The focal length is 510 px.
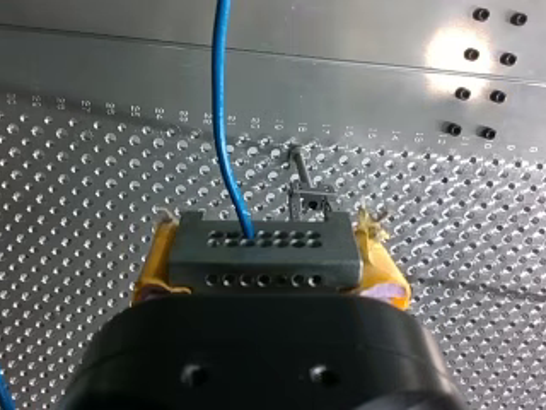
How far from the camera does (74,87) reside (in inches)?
17.44

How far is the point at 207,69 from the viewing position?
439 mm

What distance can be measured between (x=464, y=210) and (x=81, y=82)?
366 millimetres

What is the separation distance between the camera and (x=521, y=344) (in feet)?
1.785

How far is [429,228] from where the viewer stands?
19.49 inches

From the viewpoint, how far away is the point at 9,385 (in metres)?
0.554

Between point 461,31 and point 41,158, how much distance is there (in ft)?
1.245

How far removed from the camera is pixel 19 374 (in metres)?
0.550

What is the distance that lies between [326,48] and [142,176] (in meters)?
0.200

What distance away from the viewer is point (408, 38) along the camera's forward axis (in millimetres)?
434

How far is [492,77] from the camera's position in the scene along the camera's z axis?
0.447 meters

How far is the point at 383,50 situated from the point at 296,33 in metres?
0.075

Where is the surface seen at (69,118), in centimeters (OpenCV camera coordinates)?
(-17.9, -7.5, 45.2)

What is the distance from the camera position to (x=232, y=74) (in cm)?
44.2

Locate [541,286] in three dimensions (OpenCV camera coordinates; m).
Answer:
(0.269, 0.081, 0.519)

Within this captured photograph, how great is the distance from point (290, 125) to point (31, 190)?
247 millimetres

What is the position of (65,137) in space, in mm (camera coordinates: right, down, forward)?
(-185, -60, 459)

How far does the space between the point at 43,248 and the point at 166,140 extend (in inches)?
6.51
